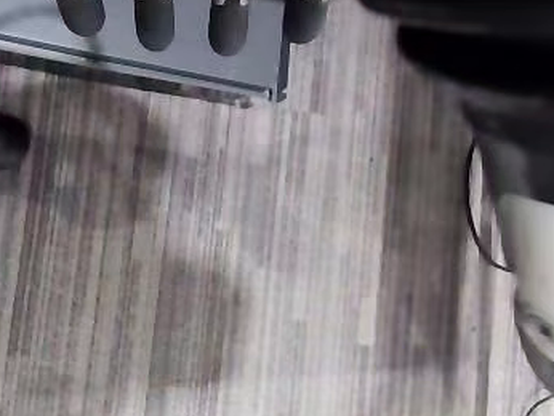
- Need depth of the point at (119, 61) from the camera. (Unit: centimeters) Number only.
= 45.3
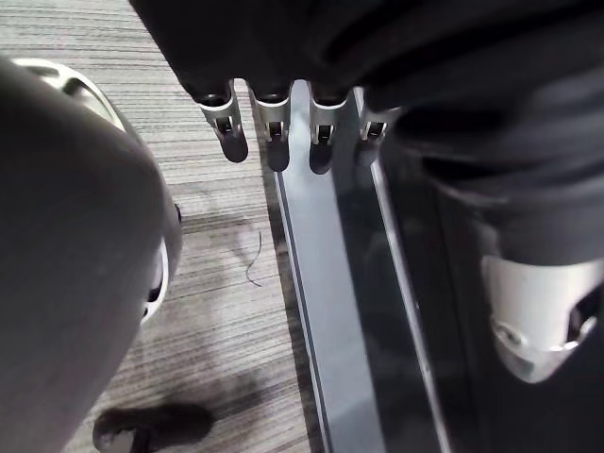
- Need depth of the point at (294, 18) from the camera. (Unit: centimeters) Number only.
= 6.1
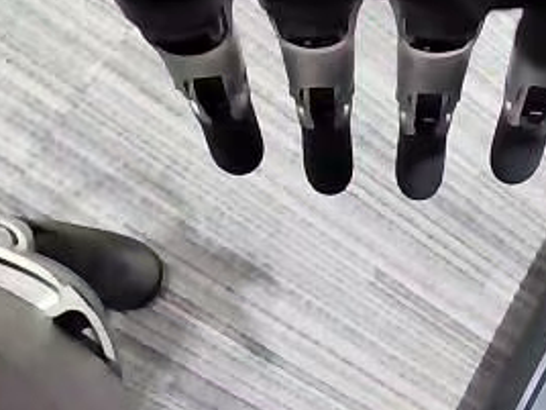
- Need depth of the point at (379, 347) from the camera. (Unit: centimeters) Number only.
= 59.1
